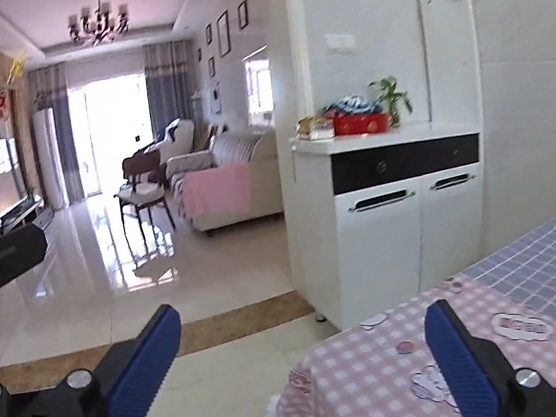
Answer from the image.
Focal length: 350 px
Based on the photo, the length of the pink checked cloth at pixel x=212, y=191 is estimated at 0.58m.
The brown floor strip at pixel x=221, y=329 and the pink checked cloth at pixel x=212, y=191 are 1.43m apart.
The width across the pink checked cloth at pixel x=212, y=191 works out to 0.39m.
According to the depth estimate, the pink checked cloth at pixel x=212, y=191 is 2.80m from the camera.
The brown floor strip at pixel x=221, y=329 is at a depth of 1.64m.
